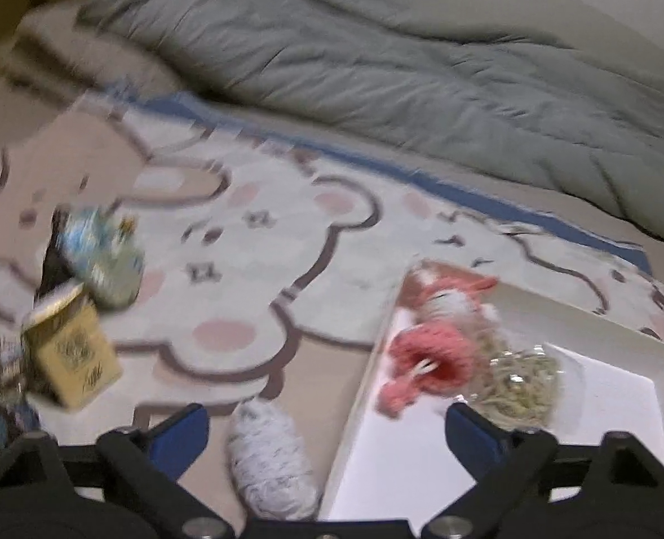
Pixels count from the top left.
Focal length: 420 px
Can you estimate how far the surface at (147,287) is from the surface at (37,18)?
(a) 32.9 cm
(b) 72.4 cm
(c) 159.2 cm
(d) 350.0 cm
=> b
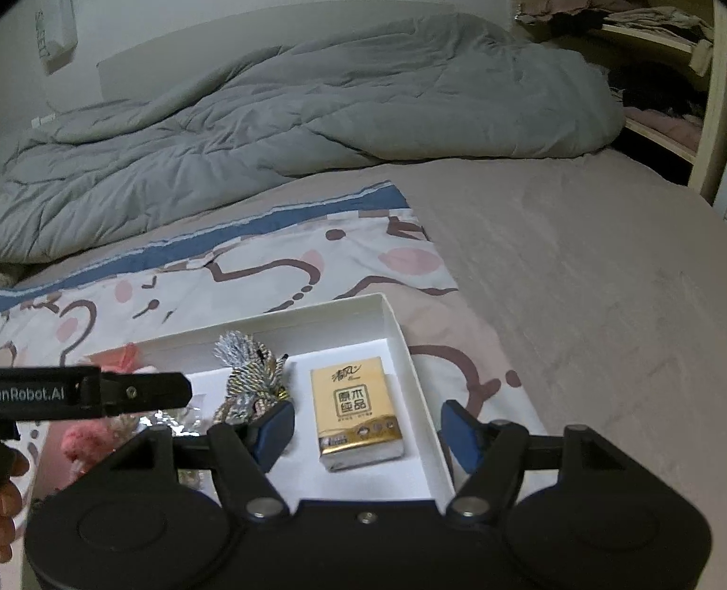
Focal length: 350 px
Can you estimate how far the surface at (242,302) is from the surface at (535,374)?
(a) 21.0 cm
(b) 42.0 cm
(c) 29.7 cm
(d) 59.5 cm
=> c
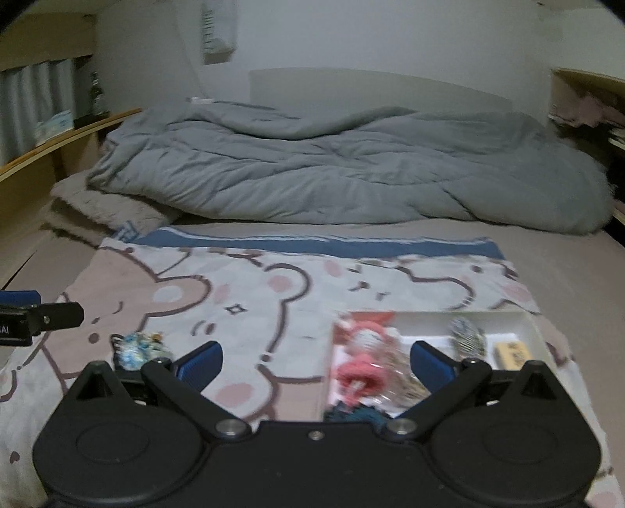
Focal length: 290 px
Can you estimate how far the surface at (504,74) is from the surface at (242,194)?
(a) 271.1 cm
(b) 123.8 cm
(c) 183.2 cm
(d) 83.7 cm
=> b
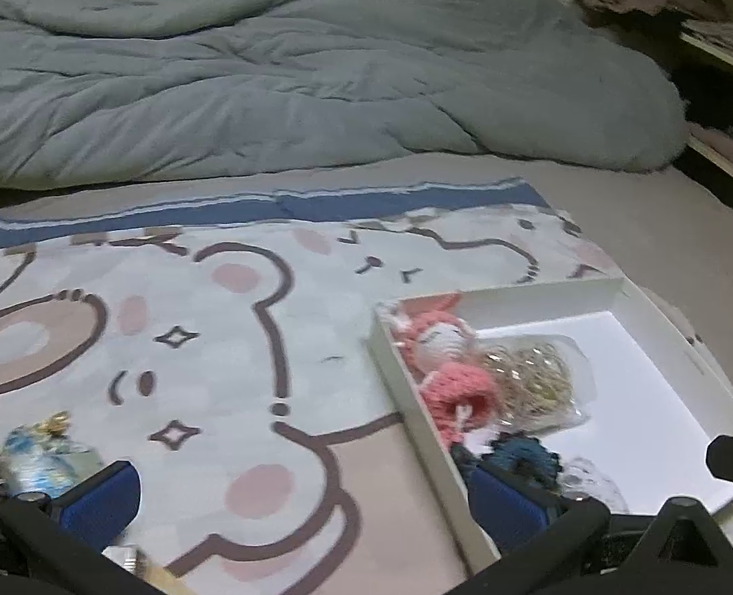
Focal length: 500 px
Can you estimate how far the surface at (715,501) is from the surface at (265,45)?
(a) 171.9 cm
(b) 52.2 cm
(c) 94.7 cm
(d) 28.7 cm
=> c
